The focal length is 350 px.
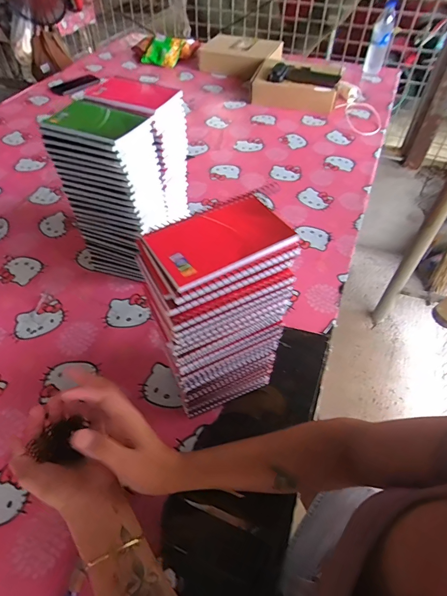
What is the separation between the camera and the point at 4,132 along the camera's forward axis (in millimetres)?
1085

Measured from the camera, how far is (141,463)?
34.4cm

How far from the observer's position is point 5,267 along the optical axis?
707 mm

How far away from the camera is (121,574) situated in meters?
0.320

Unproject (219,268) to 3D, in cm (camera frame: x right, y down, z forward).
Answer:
(-0.3, -2.6, 31.0)

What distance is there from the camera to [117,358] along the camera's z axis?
570mm

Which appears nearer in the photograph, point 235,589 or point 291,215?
point 235,589

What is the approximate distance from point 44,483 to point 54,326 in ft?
1.051

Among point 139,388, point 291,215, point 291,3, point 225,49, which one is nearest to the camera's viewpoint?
point 139,388

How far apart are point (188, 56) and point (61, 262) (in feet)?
3.893

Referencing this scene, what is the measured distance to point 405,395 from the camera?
1.551m

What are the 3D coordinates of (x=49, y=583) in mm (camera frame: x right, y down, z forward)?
(-198, 325, 394)

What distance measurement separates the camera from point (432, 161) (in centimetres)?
190.0

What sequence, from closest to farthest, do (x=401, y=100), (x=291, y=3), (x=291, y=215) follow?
1. (x=291, y=215)
2. (x=291, y=3)
3. (x=401, y=100)

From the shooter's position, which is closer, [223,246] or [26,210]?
[223,246]

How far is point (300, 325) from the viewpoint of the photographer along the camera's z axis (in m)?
0.617

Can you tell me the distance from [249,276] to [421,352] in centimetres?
172.4

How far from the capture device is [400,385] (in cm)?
159.0

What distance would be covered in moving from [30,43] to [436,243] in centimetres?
249.6

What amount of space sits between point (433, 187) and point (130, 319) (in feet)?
6.705

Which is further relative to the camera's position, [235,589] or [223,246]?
[235,589]

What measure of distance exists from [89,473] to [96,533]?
0.055 meters

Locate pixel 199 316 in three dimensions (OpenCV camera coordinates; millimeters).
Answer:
(-21, 16, 310)
